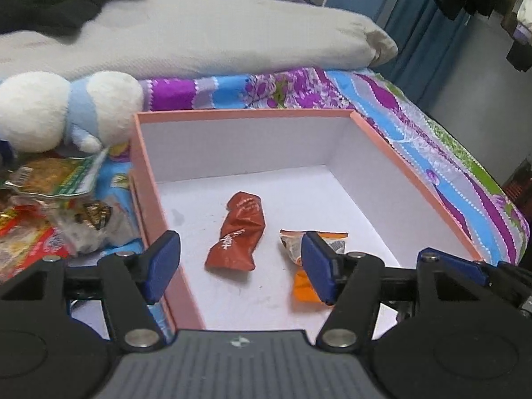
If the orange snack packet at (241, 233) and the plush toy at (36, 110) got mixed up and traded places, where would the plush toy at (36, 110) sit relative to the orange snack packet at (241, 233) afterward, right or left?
right

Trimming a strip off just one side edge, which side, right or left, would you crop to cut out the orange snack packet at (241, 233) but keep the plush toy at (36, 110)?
right

